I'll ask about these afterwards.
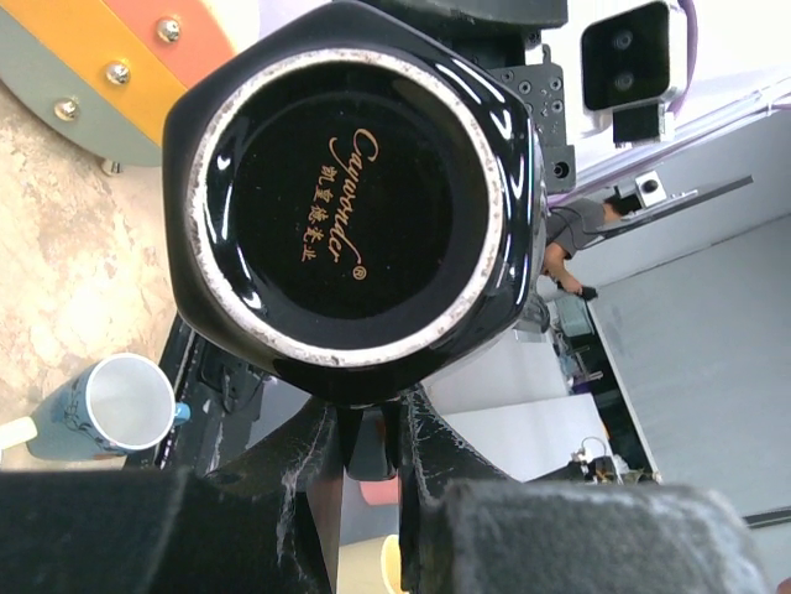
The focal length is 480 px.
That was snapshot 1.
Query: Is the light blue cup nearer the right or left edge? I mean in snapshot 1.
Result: left
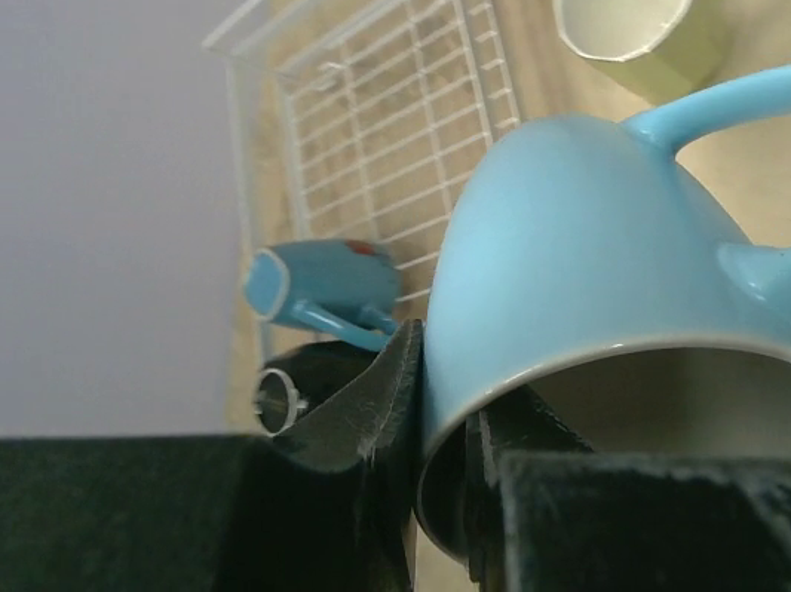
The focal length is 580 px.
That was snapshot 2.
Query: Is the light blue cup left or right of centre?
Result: right
